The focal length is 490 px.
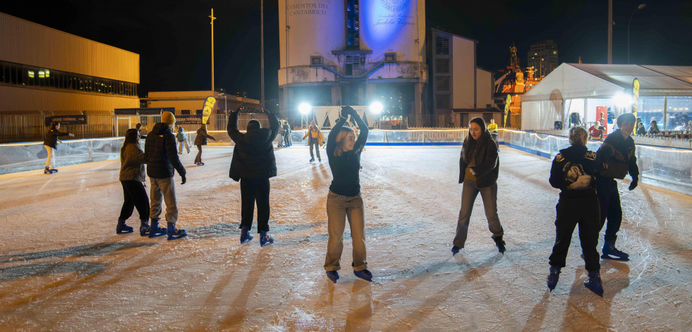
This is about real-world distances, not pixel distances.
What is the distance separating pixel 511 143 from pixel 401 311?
24761 mm

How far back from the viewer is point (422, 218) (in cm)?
791

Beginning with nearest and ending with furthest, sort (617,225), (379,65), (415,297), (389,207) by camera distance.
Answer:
(415,297) < (617,225) < (389,207) < (379,65)

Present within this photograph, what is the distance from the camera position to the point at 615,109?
2186 cm

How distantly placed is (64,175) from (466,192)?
13.1 metres

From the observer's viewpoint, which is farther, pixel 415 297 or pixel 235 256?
pixel 235 256

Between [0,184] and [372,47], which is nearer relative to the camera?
[0,184]

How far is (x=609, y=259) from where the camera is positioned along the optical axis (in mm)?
5574

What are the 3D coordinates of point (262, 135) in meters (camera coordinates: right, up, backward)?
(-1.05, 0.38, -6.06)

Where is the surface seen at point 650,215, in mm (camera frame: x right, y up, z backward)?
(4994, -811, -7988)

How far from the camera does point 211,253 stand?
5938mm

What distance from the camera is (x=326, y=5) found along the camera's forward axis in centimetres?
5228

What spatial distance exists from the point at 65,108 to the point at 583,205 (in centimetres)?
4456

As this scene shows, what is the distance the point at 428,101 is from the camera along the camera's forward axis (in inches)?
2299

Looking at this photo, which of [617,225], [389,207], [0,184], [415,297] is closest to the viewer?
[415,297]

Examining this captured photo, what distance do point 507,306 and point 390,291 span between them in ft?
3.44

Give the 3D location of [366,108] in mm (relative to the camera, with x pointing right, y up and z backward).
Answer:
(1878, 5247, -44656)

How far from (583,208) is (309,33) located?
50761 mm

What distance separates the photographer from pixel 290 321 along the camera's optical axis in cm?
391

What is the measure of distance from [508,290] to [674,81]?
23.6 metres

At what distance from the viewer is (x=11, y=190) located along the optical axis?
11453 mm

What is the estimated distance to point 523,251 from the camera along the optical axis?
5.89 metres

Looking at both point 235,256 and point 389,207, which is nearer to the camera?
point 235,256
